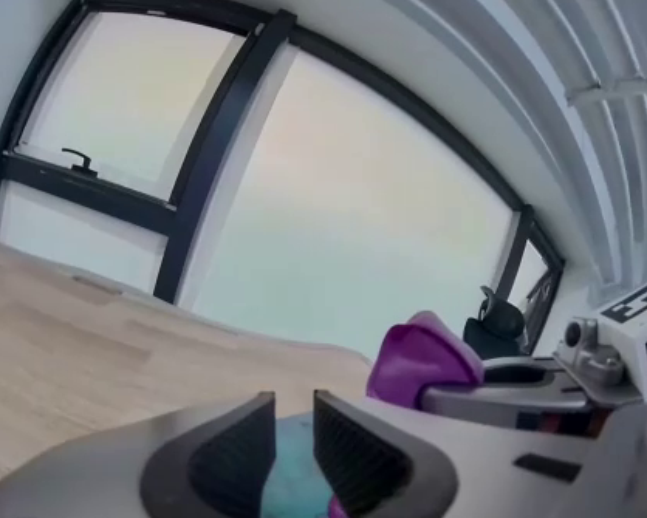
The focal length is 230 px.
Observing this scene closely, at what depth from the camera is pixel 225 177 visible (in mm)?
764

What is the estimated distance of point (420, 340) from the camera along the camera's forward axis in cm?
15.3

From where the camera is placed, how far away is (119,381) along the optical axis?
0.592 feet

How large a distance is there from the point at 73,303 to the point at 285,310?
0.716m

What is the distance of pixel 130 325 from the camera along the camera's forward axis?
11.29 inches

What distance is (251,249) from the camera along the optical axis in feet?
2.722

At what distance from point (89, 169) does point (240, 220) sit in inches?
23.51

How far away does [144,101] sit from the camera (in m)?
0.613

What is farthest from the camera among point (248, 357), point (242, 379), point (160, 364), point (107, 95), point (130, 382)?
point (107, 95)

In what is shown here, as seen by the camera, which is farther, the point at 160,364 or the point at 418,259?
the point at 418,259

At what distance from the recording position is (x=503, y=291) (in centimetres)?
127.4

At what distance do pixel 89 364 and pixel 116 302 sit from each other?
191 millimetres

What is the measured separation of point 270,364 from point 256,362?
0.093 ft

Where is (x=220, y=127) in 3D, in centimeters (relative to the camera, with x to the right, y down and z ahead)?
(-30.8, -42.1, 64.4)

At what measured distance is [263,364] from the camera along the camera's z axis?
37.2cm

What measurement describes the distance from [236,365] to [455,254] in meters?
1.206

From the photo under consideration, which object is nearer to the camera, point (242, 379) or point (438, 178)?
point (242, 379)

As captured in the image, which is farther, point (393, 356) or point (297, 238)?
point (297, 238)

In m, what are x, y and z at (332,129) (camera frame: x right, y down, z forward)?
(0.043, -0.513, 0.877)

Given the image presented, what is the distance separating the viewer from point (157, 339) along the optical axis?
0.955ft

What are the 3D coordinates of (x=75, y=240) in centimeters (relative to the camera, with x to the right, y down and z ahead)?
(-86.8, -9.1, 56.0)

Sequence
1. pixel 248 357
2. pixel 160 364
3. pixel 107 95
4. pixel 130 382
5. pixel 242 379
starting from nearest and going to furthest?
pixel 130 382, pixel 160 364, pixel 242 379, pixel 248 357, pixel 107 95

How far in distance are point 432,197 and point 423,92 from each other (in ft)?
1.546
